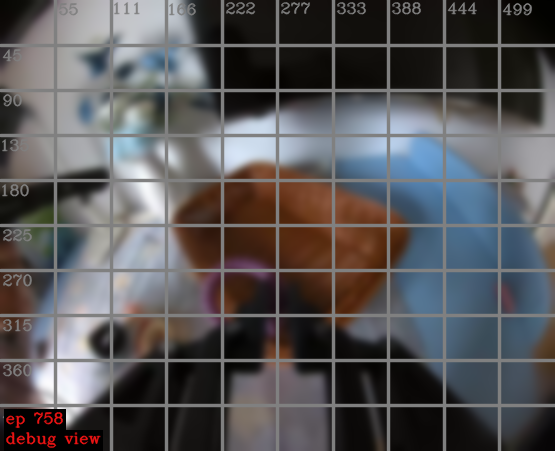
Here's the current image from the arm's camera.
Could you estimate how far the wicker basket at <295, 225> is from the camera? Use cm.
In camera coordinates, the wicker basket at <295, 225> has a depth of 30.7 cm.
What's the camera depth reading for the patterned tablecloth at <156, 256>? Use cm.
The distance between the camera and the patterned tablecloth at <156, 256> comes out to 35.0 cm.
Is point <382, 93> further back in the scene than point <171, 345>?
yes
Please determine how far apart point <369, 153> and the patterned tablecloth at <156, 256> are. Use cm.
In the real scene, point <369, 153> and the patterned tablecloth at <156, 256> are separated by 49.4 cm, point to point.
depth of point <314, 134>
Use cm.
Measured from the camera, point <314, 134> is 40.4 cm away.
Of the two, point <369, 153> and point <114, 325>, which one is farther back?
For point <369, 153> versus point <114, 325>, the deeper object is point <369, 153>.
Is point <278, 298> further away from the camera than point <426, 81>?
no
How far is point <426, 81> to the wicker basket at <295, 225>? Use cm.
Measured in 3D, the distance from point <426, 81> to the wicker basket at <295, 225> is 33.6 cm.
